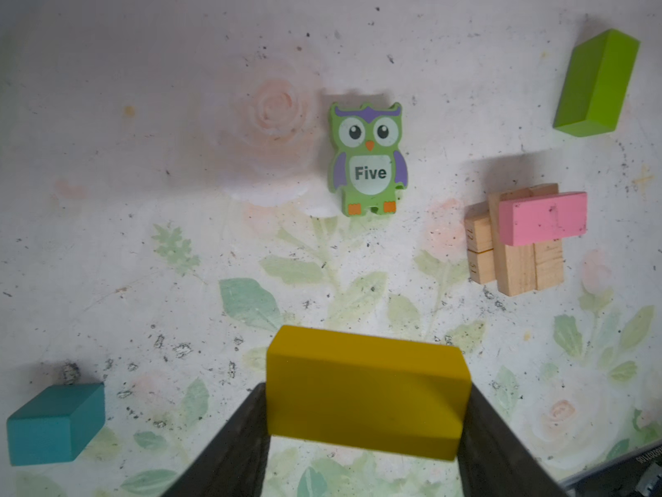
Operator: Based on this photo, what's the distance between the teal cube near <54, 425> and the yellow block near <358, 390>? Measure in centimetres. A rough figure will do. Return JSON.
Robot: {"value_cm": 21}
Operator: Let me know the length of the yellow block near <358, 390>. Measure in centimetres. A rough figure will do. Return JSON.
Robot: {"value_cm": 6}
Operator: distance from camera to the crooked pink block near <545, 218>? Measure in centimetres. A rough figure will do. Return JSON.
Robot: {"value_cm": 19}
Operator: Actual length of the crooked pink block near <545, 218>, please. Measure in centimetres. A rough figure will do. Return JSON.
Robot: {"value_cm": 6}
